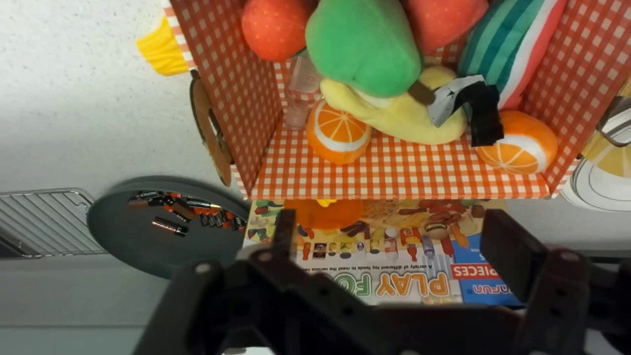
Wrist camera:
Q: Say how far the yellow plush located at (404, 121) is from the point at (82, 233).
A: 0.523 meters.
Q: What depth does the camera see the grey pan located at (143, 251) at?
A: 0.538 meters.
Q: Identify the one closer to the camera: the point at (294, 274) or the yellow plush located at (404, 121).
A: The point at (294, 274).
